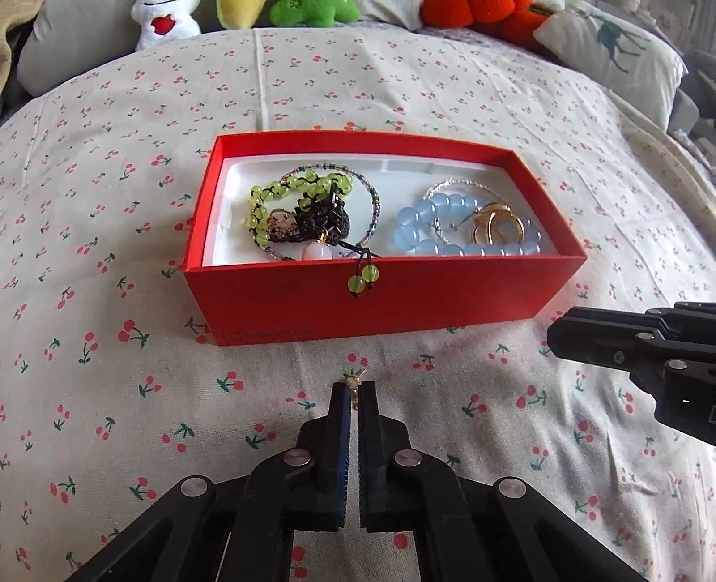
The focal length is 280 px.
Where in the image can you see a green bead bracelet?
(295, 193)

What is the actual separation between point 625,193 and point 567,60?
21.17 inches

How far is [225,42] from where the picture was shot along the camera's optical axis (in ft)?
0.951

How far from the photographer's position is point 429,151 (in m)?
0.176

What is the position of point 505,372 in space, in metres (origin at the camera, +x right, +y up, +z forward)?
(0.075, -0.036, 0.154)

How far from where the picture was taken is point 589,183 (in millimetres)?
265

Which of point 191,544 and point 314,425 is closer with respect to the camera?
point 191,544

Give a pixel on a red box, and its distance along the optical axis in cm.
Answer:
(381, 304), 13.6 cm

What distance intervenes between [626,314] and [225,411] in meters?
0.183

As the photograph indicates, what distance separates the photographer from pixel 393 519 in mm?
64

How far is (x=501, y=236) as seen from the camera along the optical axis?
0.503 feet

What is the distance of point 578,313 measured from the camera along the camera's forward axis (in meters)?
0.129

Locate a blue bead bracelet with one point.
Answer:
[429, 237]

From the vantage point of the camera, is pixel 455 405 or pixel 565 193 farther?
pixel 565 193

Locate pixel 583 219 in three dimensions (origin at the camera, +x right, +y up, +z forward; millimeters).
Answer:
(197, 72, 233)

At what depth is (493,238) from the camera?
0.154m

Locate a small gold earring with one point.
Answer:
[352, 381]

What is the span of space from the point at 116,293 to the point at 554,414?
0.244m

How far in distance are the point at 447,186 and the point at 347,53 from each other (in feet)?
0.884

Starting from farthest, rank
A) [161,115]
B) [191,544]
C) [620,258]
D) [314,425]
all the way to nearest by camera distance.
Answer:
1. [161,115]
2. [620,258]
3. [314,425]
4. [191,544]

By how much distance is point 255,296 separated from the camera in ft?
0.386
